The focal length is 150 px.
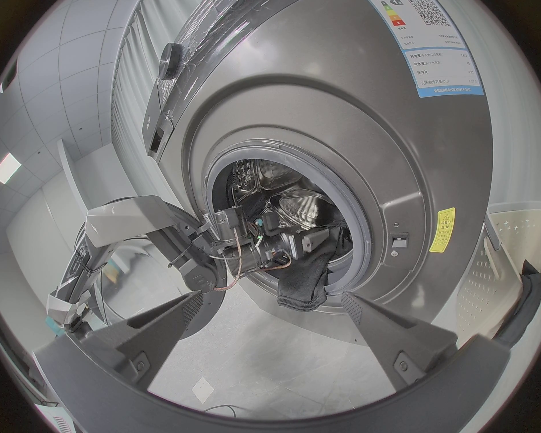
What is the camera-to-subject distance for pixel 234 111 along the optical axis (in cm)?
15.4

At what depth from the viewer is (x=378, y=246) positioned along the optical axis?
154 mm

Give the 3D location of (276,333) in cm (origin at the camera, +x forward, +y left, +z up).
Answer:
(50.7, -2.5, -47.0)

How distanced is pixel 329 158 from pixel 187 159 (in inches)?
10.21

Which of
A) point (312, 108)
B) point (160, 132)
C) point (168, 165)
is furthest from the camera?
point (168, 165)

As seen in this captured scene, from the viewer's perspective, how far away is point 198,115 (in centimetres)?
17.6

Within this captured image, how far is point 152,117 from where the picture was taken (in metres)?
0.225

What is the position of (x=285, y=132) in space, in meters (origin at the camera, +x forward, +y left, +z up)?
(0.144, -0.016, 0.088)

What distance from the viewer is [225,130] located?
0.181 metres

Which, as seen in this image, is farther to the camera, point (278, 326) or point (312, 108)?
point (278, 326)

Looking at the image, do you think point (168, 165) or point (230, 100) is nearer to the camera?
point (230, 100)

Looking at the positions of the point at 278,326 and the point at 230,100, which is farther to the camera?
the point at 278,326

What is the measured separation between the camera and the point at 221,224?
232 millimetres

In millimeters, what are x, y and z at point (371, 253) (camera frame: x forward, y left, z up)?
(163, -127, -46)

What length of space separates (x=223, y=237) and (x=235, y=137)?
152 mm

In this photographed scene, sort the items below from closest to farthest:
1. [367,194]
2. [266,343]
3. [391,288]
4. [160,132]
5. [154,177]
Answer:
[367,194], [391,288], [160,132], [266,343], [154,177]

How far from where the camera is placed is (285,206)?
618 millimetres

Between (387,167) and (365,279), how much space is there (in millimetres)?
170

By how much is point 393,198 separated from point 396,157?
0.134 feet

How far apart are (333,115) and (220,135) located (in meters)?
0.153

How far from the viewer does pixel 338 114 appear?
105mm

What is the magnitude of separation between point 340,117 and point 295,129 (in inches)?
1.84

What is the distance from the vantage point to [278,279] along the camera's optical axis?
339 mm
